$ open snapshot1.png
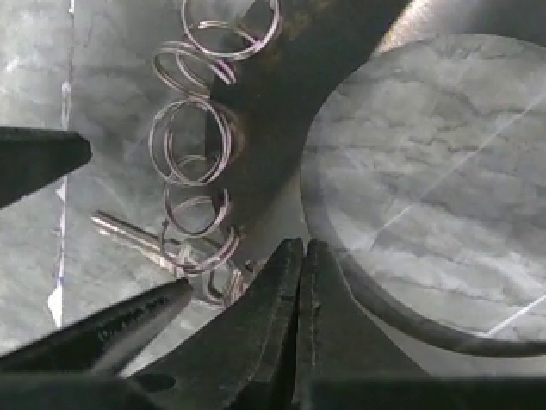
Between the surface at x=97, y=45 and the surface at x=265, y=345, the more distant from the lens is the surface at x=97, y=45.
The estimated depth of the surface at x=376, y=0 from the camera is 145 mm.
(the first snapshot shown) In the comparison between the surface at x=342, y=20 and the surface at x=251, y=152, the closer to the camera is the surface at x=342, y=20.
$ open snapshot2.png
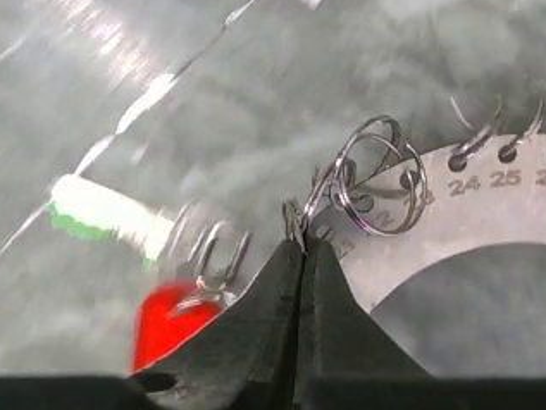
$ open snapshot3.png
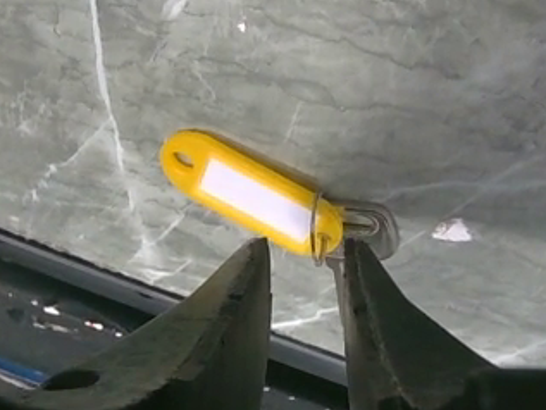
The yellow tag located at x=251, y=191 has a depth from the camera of 165 mm.
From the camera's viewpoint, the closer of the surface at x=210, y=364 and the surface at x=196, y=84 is the surface at x=210, y=364.
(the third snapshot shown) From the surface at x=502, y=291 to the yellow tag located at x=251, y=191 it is 68 mm.
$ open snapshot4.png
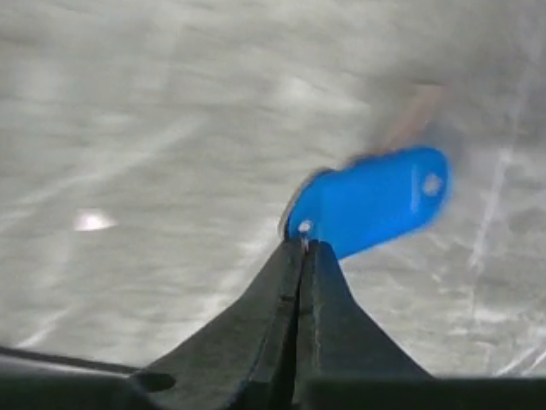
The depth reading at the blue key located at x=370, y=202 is 169 mm.
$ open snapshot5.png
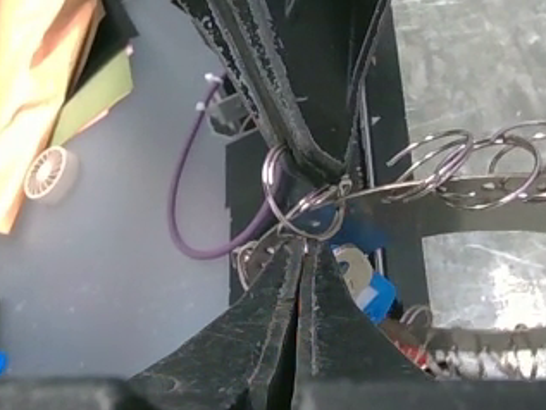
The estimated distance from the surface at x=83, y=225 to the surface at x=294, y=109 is 561 mm.
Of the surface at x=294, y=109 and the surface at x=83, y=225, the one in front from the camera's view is the surface at x=294, y=109.
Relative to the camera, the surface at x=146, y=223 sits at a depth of 618 mm.
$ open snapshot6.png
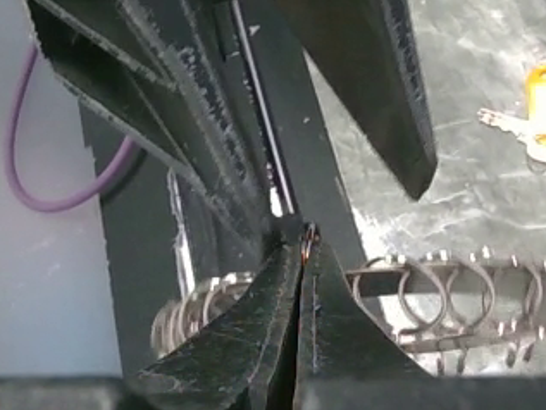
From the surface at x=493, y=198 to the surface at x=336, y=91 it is 199 mm.
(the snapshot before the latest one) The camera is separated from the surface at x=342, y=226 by 157 mm.
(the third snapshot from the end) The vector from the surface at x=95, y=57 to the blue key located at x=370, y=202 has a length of 78 mm.
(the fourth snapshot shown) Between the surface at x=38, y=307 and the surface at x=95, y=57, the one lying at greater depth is the surface at x=38, y=307.
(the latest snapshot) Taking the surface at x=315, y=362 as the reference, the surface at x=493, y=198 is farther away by 261 mm.
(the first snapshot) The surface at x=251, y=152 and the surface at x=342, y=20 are 44 mm apart.
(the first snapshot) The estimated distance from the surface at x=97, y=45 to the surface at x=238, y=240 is 66 mm.
